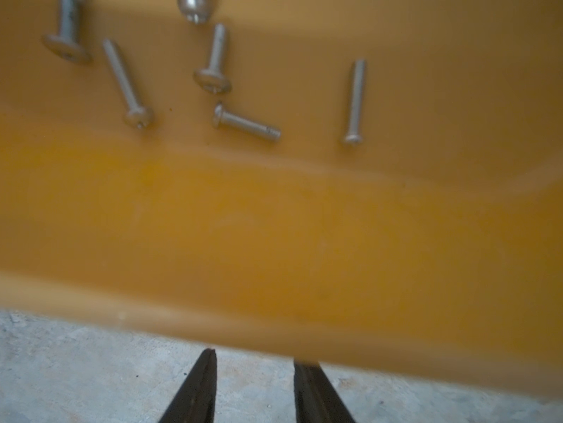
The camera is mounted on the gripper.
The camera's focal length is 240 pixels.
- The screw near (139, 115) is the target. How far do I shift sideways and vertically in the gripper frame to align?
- 0.040 m to the left, 0.083 m up.
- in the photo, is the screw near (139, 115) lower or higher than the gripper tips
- Higher.
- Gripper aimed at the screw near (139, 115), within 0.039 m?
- No.
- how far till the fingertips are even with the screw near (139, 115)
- 0.023 m.
